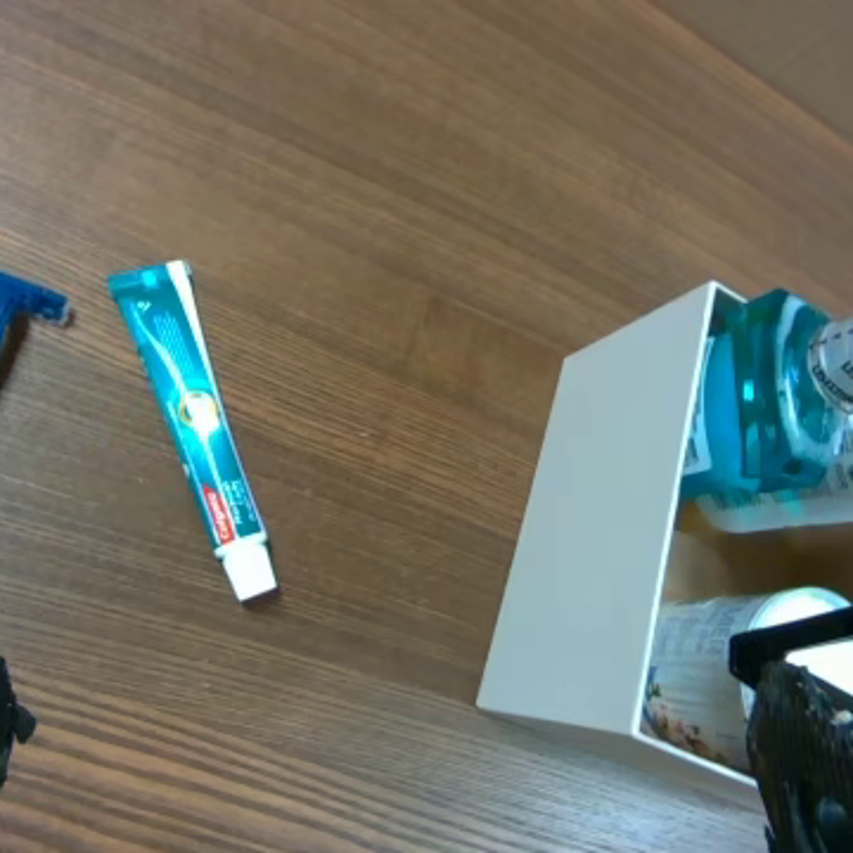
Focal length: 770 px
Q: Does the blue razor at x=17, y=297 lie left or right of the jaws?
A. left
B. right
A: A
Q: hmm, the teal laminate toothpaste tube at x=155, y=292... left of my hand or right?
A. left
B. right
A: A
Q: From the fingertips, how far forward (along the gripper axis) is the blue razor at x=17, y=297?
A. 8.4in
B. 5.3in
A: A
Q: Estimate how much forward motion is left before the fingertips draw level with the teal laminate toothpaste tube at x=155, y=292.
A. 4.3in
B. 9.4in
A: B
